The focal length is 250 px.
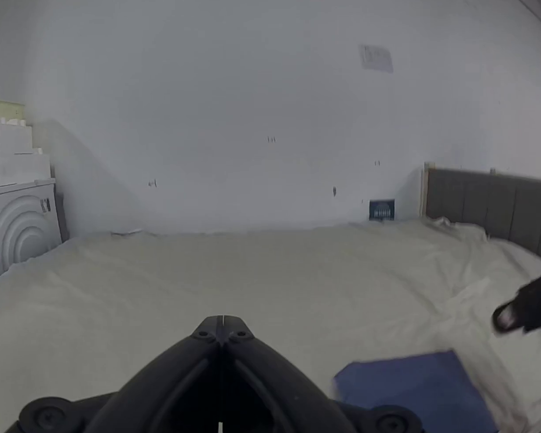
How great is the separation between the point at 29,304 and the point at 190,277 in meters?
0.487

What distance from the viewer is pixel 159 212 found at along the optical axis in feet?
4.088

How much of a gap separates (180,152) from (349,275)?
99.6cm

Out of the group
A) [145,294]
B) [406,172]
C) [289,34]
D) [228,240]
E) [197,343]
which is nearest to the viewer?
[197,343]

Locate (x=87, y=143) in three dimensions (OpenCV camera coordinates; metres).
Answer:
(-1.025, -0.425, 1.118)

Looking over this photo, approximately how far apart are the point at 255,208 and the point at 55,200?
1.163 metres

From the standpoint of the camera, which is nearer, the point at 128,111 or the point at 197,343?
the point at 197,343

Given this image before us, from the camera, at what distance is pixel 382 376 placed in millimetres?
334

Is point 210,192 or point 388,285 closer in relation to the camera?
point 388,285

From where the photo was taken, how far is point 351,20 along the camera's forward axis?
3.832 feet

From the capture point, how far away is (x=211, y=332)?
0.308 ft

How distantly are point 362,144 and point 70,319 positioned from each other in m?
1.476

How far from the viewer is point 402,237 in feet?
3.258

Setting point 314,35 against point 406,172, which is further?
point 406,172

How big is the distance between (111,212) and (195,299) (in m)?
0.983

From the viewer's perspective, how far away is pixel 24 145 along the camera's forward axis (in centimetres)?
79.8

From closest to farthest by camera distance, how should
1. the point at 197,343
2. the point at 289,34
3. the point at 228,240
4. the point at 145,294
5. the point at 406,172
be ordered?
1. the point at 197,343
2. the point at 145,294
3. the point at 228,240
4. the point at 289,34
5. the point at 406,172

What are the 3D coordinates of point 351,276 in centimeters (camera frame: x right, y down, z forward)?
(23.8, 17.1, 69.7)

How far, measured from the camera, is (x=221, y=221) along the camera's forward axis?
4.250 feet

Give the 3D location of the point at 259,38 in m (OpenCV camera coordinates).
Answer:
(-0.022, -0.964, 1.136)

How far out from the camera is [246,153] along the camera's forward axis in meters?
1.249

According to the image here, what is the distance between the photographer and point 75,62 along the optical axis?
99.5 cm

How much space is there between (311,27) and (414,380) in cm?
156.7
